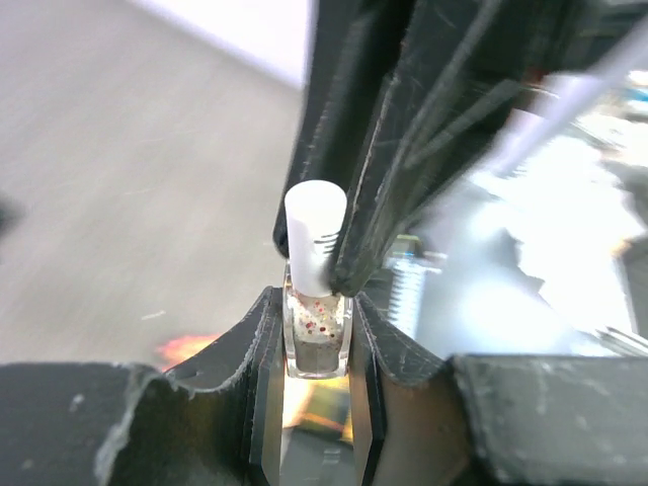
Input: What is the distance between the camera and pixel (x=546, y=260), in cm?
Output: approx. 78.2 centimetres
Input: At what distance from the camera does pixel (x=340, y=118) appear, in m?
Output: approx. 0.104 metres
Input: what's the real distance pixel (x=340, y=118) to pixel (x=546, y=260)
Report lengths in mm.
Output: approx. 808 millimetres
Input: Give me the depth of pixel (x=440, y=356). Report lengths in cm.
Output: approx. 57.6 centimetres
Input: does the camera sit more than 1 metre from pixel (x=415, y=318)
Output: no
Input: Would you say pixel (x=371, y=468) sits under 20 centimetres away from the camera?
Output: yes
